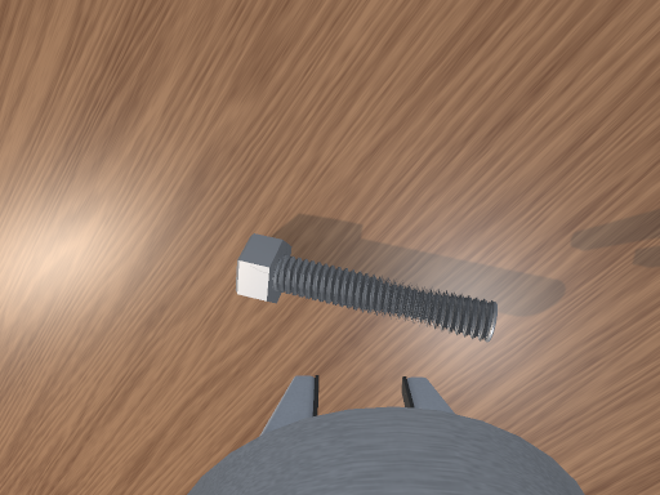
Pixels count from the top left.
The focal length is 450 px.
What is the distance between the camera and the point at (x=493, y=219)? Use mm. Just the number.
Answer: 166
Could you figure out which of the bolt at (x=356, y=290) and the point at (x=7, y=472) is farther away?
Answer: point at (x=7, y=472)
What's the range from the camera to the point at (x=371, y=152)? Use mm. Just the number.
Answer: 170
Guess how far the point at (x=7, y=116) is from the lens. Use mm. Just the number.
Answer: 208
